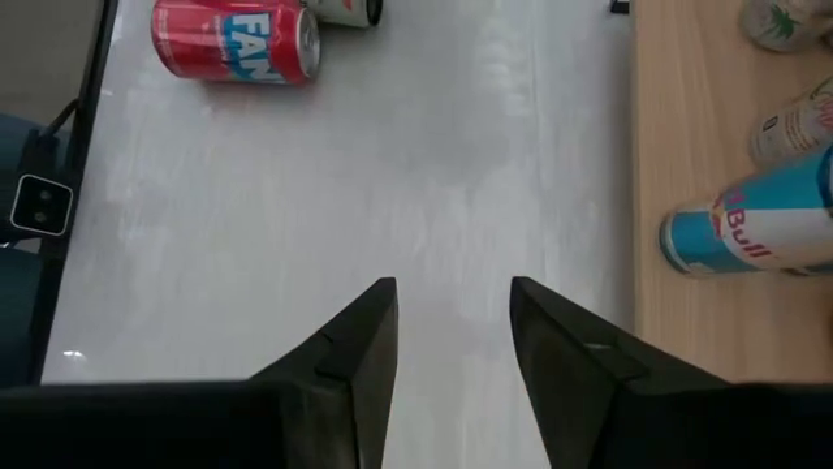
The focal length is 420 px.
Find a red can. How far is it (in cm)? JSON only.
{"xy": [224, 39], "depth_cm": 32.3}
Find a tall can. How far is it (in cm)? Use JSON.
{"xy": [785, 25], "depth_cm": 28.6}
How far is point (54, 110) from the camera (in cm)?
38.6
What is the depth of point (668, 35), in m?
0.316
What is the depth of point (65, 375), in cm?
35.1
